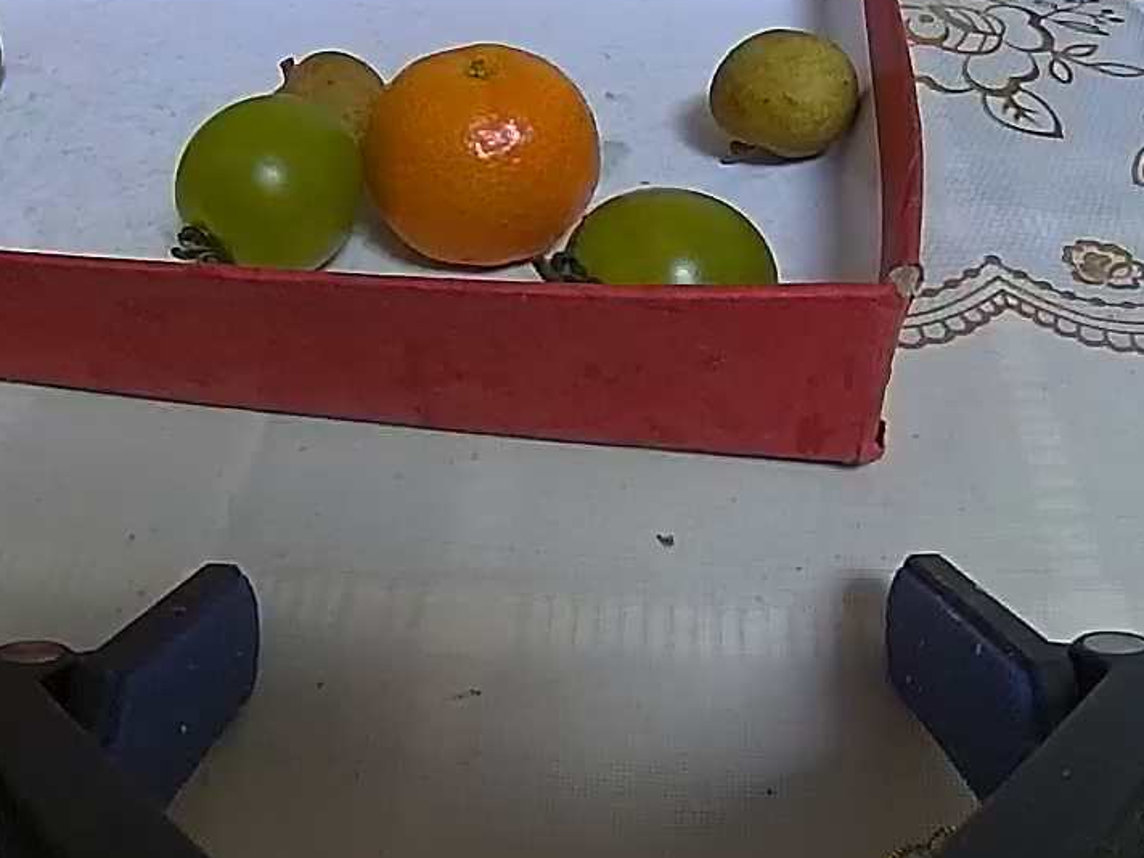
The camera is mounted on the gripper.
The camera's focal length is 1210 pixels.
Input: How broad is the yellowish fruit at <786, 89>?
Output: 3 centimeters
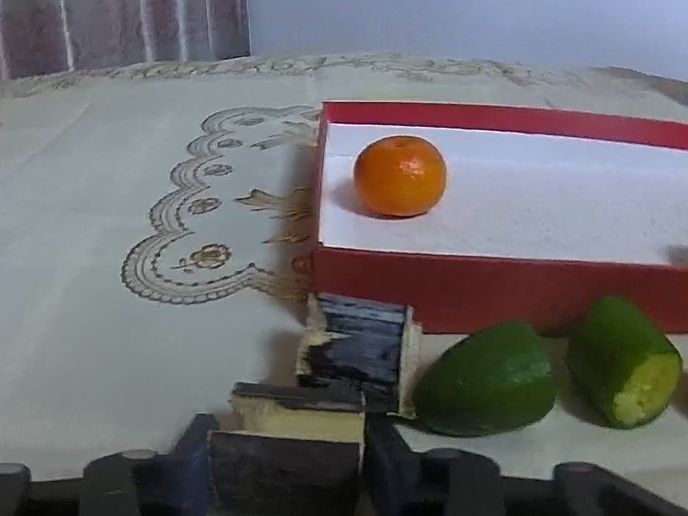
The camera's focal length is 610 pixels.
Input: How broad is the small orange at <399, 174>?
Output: 4 centimeters
